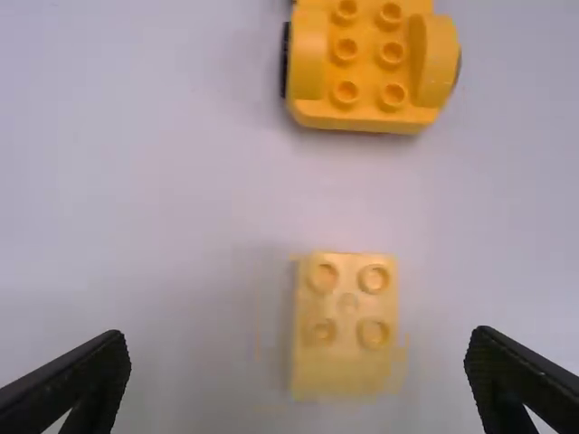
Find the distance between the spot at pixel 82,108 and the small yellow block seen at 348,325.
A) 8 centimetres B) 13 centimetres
B

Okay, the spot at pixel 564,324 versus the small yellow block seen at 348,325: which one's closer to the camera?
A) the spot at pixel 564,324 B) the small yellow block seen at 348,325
B

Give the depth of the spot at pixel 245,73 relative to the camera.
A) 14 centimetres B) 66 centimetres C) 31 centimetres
A

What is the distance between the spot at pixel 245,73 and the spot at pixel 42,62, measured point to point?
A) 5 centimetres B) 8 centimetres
B

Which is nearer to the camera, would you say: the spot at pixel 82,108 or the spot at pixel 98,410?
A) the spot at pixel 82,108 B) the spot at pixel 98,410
B

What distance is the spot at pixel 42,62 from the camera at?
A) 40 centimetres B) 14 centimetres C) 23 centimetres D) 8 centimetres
B

